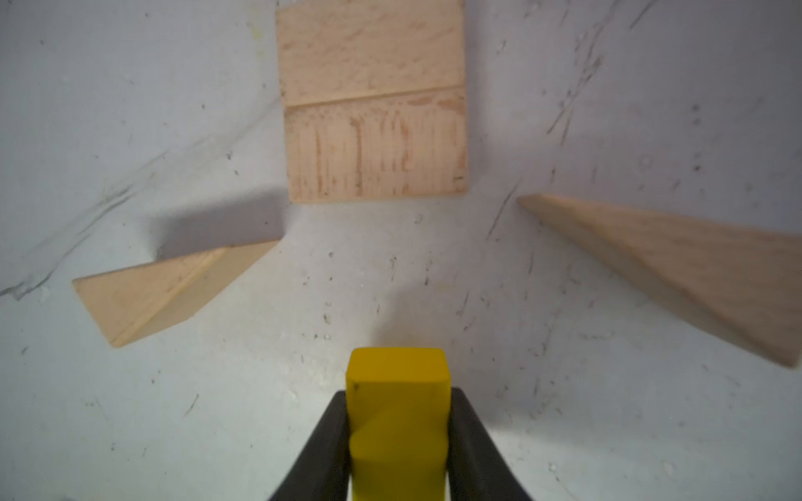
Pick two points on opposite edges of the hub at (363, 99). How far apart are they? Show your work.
True span ≈ 6.0 cm
Opposite edges: (282, 102), (466, 96)
Span in pixels = √((466 − 282)² + (102 − 96)²) = 184 px
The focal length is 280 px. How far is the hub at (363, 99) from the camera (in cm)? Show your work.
Depth = focal length × true span ÷ span in pixels = 280 × 6.0 ÷ 184 = 9.1 cm
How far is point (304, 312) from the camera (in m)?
0.115
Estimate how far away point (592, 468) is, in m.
0.101
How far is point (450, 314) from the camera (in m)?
0.105
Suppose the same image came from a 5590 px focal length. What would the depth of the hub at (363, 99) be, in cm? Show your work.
Depth = focal length × true span ÷ span in pixels = 5590 × 6.0 ÷ 184 = 182.3 cm
